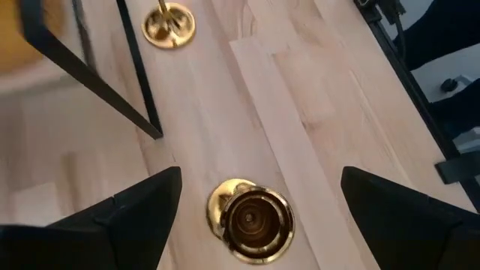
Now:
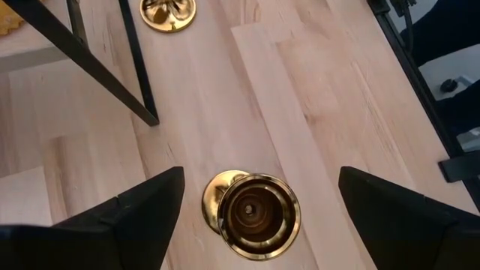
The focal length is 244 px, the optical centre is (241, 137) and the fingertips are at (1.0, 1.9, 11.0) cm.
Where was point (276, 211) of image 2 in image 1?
[273, 219]
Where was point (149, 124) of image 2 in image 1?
[154, 137]
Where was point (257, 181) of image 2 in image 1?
[255, 192]
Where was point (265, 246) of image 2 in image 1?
[263, 251]
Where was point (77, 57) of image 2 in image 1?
[88, 83]
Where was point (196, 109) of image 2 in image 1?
[198, 121]
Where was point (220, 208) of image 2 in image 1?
[222, 218]
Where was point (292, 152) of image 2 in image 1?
[291, 159]
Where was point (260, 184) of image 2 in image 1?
[258, 195]
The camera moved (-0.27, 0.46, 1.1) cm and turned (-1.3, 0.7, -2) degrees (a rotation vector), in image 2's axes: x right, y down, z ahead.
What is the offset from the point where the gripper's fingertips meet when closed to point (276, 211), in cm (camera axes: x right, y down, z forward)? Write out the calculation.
Same point in image 1: (273, 219)
Lens distortion: small
With the camera's turn undone = (273, 219) rotated by (1.3, -0.7, 2) degrees = (267, 214)
Disparity in x = 267 − 276 = -9 px, too small to triangulate
Estimated depth ≈ 10.6 cm
Right of the camera = (x − centre x) × depth / focal length = (276 − 241) × 10.6 / 244 = 1.5 cm
Down from the camera = (y − centre y) × depth / focal length = (211 − 137) × 10.6 / 244 = 3.2 cm
From the fingertips = (right, down, depth) − fingertips = (1.5, 3.2, 10.6) − (1.0, 1.9, 11.0) = (0.5, 1.3, -0.4) cm
Between the fingers? maybe
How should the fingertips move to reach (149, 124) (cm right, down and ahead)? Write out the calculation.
Same point in image 1: (154, 137)
Lens distortion: small
With the camera's turn undone = (154, 137) rotated by (1.3, -0.7, 2) degrees = (151, 128)
Disparity in y = 128 − 124 = 4 px, too small to triangulate
Estimated depth ≈ 25.7 cm
Right of the camera = (x − centre x) × depth / focal length = (149 − 241) × 25.7 / 244 = -9.7 cm
Down from the camera = (y − centre y) × depth / focal length = (124 − 137) × 25.7 / 244 = -1.4 cm
From the fingertips = (right, down, depth) − fingertips = (-9.7, -1.4, 25.7) − (1.0, 1.9, 11.0) = (-10.7, -3.3, 14.7) cm
Between the fingers? no
